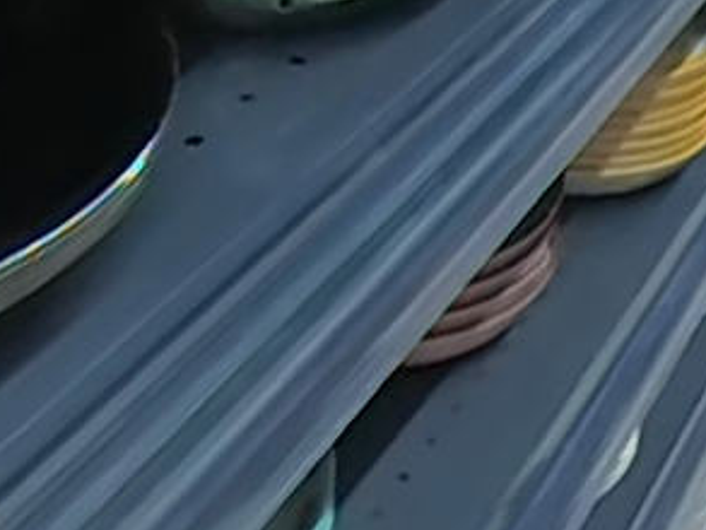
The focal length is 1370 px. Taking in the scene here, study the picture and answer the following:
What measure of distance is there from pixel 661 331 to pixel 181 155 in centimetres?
48.8

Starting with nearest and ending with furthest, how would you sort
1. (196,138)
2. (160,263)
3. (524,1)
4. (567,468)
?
(160,263)
(196,138)
(524,1)
(567,468)

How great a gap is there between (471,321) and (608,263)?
171 millimetres

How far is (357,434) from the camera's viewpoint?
55.4 centimetres

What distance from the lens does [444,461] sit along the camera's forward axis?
0.613m

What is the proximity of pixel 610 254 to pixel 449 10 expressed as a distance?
351 mm

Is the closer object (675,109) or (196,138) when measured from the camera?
(196,138)

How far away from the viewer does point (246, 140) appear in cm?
35.7

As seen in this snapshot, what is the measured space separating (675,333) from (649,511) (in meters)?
0.234

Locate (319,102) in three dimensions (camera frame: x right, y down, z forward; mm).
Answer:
(-9, -45, 375)

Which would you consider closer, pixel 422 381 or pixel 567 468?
pixel 422 381

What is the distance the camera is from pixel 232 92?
36.9 centimetres

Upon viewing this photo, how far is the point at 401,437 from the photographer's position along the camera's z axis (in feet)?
1.937

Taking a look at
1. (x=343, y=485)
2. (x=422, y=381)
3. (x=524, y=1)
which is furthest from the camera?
(x=422, y=381)

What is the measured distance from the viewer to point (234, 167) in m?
0.349

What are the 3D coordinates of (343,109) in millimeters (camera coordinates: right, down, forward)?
(-3, -43, 379)

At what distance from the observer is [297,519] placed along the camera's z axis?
0.518 m

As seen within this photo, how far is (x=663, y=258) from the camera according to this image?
2.476 ft

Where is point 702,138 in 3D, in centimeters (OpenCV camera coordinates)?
(19.4, -7.0, 74.6)

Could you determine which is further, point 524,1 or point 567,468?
point 567,468

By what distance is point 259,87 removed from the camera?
0.373m

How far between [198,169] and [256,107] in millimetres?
34

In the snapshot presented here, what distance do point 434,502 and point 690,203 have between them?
0.847ft
